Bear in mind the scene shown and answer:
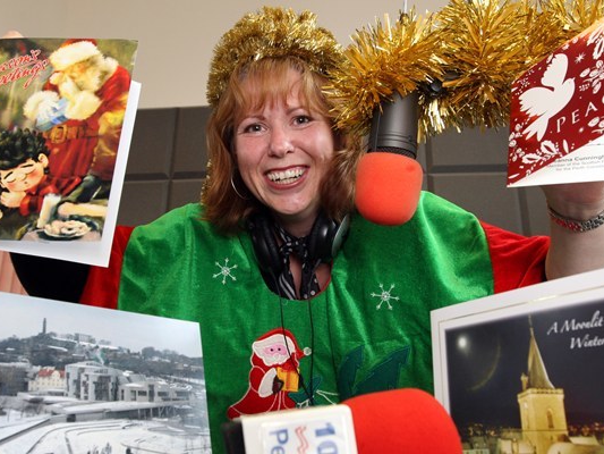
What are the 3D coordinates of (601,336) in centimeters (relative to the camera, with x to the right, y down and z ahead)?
(21, 8, 38)

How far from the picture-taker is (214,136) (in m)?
1.00

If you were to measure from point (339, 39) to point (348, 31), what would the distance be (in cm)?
6

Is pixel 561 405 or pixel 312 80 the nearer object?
pixel 561 405

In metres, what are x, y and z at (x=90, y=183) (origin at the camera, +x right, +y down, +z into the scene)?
(-0.19, -0.04, 0.49)

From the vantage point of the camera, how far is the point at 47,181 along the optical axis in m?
0.50

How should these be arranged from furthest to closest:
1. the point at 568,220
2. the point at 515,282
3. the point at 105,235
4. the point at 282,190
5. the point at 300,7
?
1. the point at 300,7
2. the point at 282,190
3. the point at 515,282
4. the point at 568,220
5. the point at 105,235

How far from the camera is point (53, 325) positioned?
458 mm

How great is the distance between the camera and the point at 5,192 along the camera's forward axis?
0.50 m

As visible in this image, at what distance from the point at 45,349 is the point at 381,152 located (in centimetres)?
33

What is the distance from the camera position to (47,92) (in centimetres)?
53

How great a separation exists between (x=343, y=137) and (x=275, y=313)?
307mm

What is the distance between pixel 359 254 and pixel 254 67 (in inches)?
14.1

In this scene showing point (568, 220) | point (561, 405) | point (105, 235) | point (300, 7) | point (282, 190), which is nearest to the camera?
point (561, 405)

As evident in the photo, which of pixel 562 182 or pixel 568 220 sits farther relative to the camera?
pixel 568 220

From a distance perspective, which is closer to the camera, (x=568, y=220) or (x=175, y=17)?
(x=568, y=220)

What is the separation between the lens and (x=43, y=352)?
0.44m

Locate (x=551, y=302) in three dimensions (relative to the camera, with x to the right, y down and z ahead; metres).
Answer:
(0.20, 0.06, 0.42)

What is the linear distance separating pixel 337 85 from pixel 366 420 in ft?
1.20

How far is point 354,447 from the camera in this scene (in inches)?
10.4

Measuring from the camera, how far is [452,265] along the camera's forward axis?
768 millimetres

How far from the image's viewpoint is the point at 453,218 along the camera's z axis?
2.64ft

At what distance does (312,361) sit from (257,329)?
9 cm
